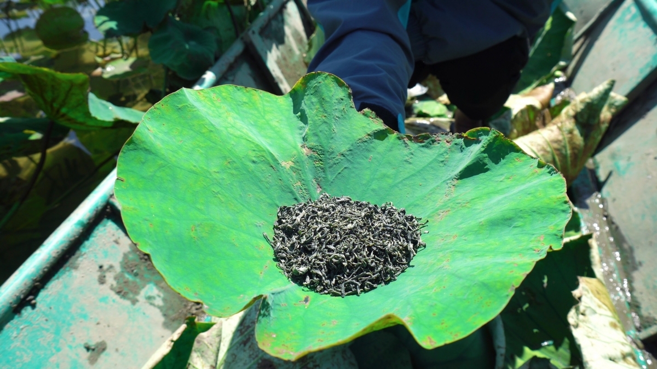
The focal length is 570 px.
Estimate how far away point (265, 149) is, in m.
0.525
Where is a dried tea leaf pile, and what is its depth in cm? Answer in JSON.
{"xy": [345, 244], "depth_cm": 48.1}
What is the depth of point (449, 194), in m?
0.496
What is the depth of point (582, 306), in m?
0.646
